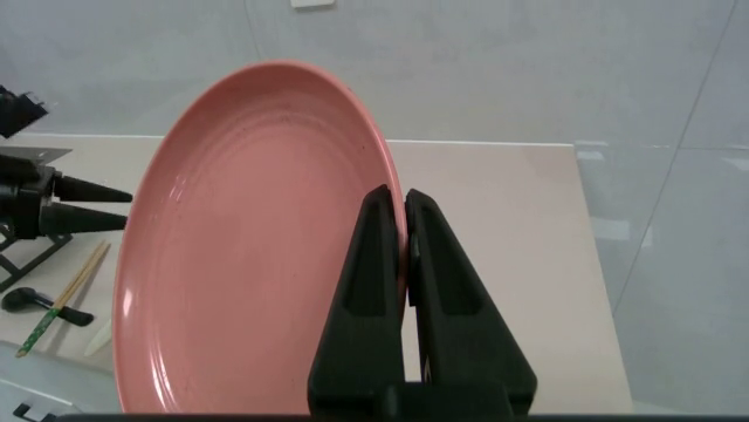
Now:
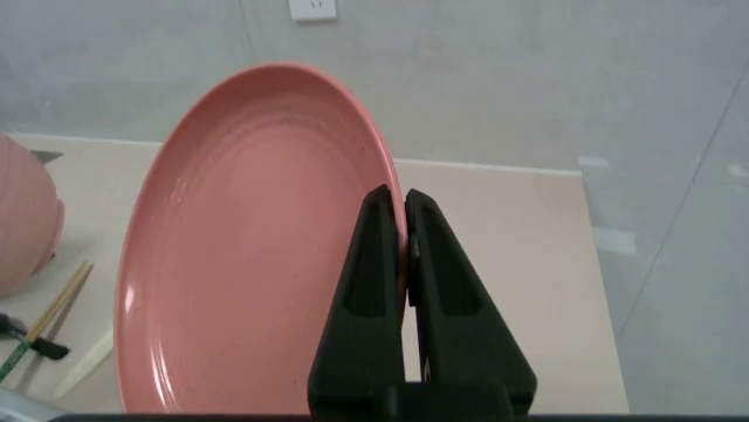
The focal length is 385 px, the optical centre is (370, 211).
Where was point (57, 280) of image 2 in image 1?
[77, 259]
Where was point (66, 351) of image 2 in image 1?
[91, 318]
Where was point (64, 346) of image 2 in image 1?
[90, 313]
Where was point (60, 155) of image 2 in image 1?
[69, 151]
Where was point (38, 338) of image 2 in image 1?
[64, 306]
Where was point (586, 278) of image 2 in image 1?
[578, 239]
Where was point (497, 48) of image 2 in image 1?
[489, 32]
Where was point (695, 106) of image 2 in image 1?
[676, 80]
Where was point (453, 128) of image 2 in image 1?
[449, 111]
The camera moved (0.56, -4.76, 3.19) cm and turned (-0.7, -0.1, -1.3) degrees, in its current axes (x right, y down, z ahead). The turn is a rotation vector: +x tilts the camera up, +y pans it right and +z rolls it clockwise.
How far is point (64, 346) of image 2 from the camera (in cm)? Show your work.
Same point in image 1: (90, 313)
Lens distortion: small
Corrected for the turn = (90, 313) rotated by (0.7, 0.1, 1.3) degrees = (90, 302)
Shift in y = 302 - 346 = -44 px
Pixels from centre = 302 - 211 = 91 px
Depth = (focal length × move down - pixels from centre × move ahead) / shift = (385 × (-4.76) - 91 × 3.19) / (-44) = (-1832.6 - 290.29) / (-44) = -2122.89 / (-44) = 48.2 cm
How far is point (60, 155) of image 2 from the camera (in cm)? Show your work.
Same point in image 1: (69, 151)
Lens distortion: small
Corrected for the turn = (69, 151) rotated by (0.7, 0.1, 1.3) degrees = (71, 139)
Shift in y = 139 - 155 = -16 px
Pixels from centre = 139 - 211 = -72 px
Depth = (focal length × move down - pixels from centre × move ahead) / shift = (385 × (-4.76) - (-72) × 3.19) / (-16) = (-1832.6 - (-229.68)) / (-16) = -1602.92 / (-16) = 100.2 cm
